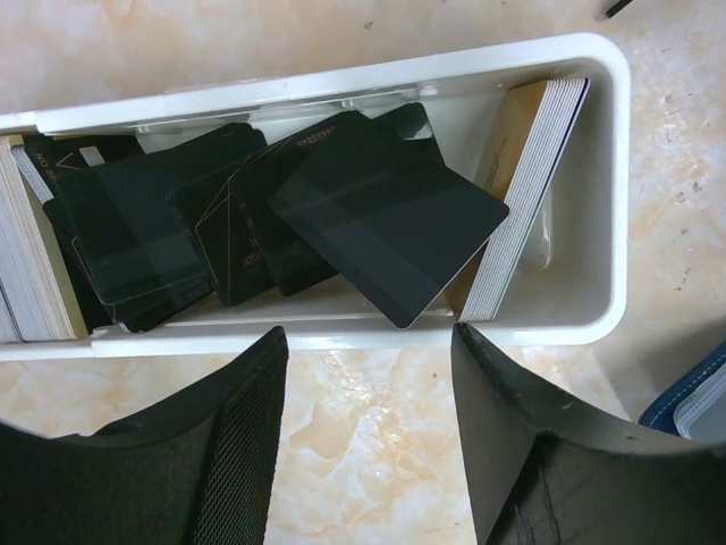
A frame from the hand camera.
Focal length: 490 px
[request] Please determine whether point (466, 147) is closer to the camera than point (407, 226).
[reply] no
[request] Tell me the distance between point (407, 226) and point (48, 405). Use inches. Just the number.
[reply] 10.0
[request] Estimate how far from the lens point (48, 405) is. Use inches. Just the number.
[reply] 11.4
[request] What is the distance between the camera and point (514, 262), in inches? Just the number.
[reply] 6.5
